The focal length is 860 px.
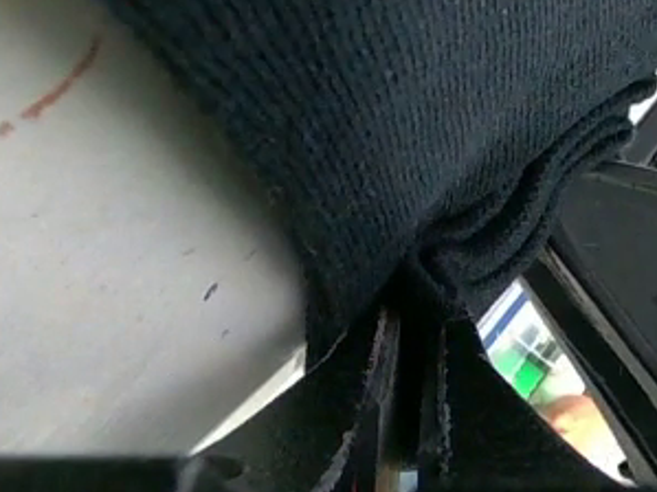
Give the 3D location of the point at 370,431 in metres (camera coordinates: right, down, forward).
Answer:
(0.004, 0.019, 0.088)

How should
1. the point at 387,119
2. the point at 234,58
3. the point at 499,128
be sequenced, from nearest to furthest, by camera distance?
the point at 234,58 → the point at 387,119 → the point at 499,128

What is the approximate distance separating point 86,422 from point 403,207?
1.78 inches

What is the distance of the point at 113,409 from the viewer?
0.316 ft

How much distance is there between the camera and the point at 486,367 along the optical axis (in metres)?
0.10

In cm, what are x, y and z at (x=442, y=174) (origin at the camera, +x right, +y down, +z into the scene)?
(1.6, -1.0, 11.5)

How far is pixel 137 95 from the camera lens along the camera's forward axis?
0.06 metres

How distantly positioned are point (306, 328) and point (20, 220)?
76mm

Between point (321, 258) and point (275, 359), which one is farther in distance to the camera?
point (275, 359)

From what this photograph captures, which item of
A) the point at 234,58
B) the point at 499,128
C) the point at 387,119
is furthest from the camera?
the point at 499,128

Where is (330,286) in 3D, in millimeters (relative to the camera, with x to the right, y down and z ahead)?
(1, 5, 113)

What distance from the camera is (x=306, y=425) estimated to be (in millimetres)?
89

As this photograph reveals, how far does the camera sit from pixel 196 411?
4.70 inches

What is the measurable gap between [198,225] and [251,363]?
0.149 feet

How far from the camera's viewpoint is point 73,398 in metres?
0.09

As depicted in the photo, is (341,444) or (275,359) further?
(275,359)

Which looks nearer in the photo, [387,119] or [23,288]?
[23,288]

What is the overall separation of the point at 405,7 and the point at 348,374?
0.04m

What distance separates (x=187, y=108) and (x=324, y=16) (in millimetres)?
14

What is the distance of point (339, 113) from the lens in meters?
0.09

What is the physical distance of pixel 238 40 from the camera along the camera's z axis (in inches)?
2.61

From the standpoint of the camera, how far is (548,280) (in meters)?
0.17
